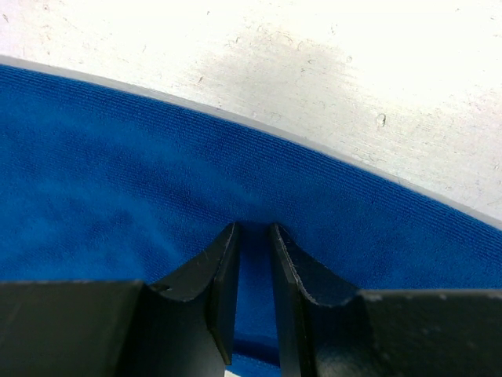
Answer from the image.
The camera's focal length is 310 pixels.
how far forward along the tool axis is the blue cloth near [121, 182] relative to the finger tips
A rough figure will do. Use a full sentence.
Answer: The forward distance from the fingertips along the approach axis to the blue cloth near [121, 182] is 1 inch.
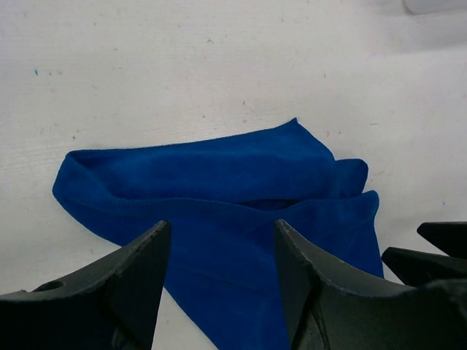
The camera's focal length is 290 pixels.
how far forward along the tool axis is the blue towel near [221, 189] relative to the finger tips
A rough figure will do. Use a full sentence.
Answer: The forward distance from the fingertips along the approach axis to the blue towel near [221, 189] is 3 inches.
